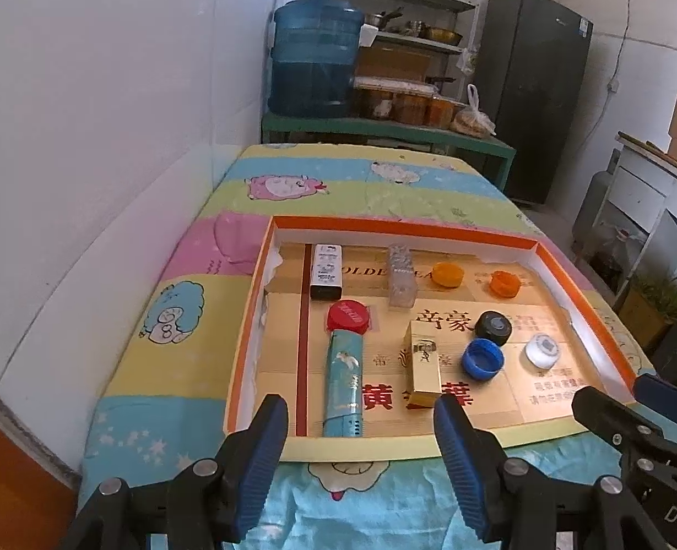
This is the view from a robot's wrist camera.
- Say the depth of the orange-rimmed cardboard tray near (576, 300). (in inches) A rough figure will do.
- 11 inches
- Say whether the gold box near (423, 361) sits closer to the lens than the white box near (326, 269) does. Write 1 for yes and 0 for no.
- 1
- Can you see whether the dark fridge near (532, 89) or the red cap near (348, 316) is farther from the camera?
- the dark fridge
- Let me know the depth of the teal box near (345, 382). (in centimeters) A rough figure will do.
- 19 centimeters
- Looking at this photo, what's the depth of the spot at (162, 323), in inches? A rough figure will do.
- 9 inches
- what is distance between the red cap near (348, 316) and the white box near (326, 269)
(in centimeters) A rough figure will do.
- 6 centimeters
